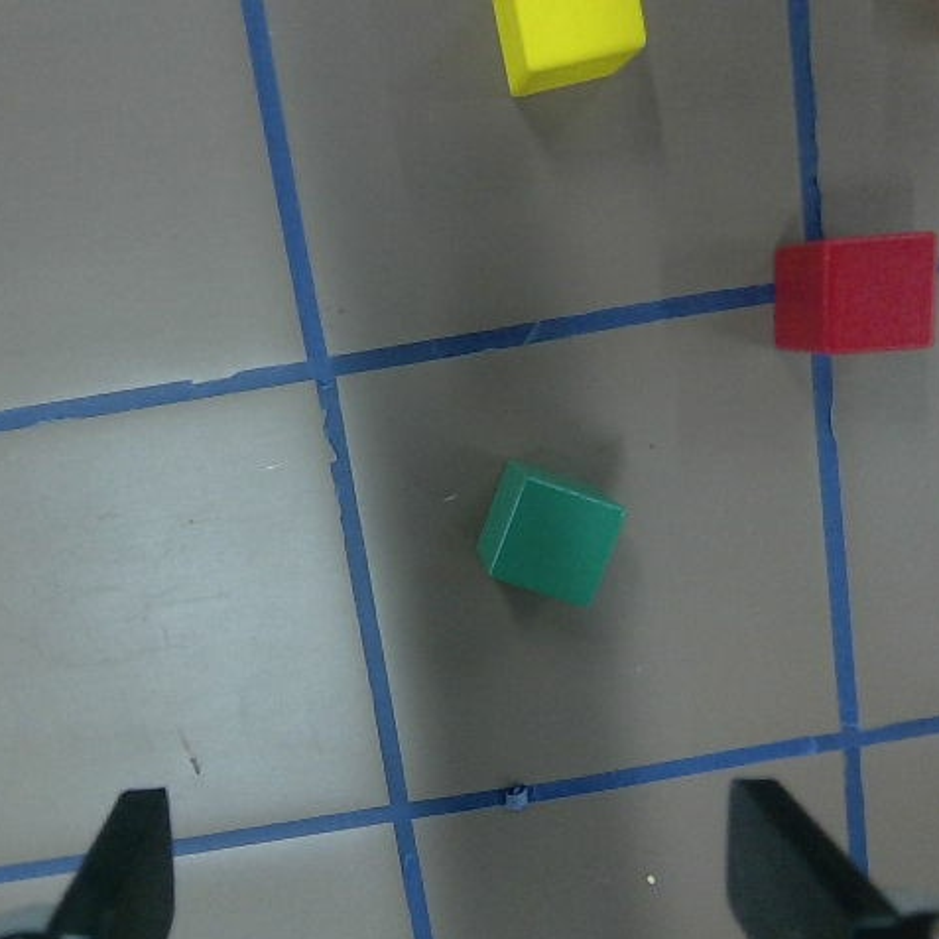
Q: What is the fingertip distance to the yellow cube near (556, 40)?
A: 0.321 m.
Q: Am I, at my fingertips, closer than 0.2 m to the red block near (853, 296)? Yes or no?
A: No.
